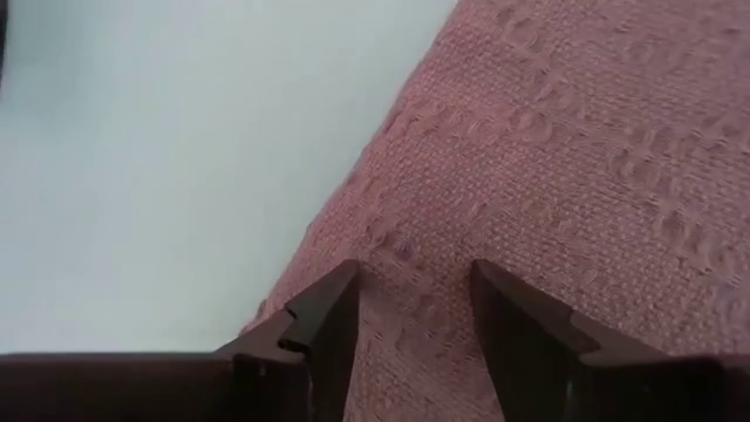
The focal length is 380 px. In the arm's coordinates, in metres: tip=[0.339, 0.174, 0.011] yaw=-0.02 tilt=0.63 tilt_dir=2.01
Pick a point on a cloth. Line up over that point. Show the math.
Cloth: at (413, 281)
Going straight down, the gripper lands at: (421, 278)
Error right in the image ≈ -0.003 m
Error up in the image ≈ -0.001 m
Image right, in the arm's axes = (cos(yaw), sin(yaw)) = (cos(-0.02), sin(-0.02)) = (1.000, -0.020)
Image up, in the arm's axes = (-sin(yaw), cos(yaw)) = (0.020, 1.000)
Move = error right × image right + error up × image up = -0.003 × (1.000, -0.020) + (-0.001) × (0.020, 1.000) = (-0.003, -0.001) m
Goal = tip + move = (0.339, 0.174) + (-0.003, -0.001) = (0.336, 0.173) m
Length of the move = √((-0.003)² + (-0.001)²) = 0.003 m
Lined up to begin with (within 0.02 m)? 0.003 < 0.02, so yes
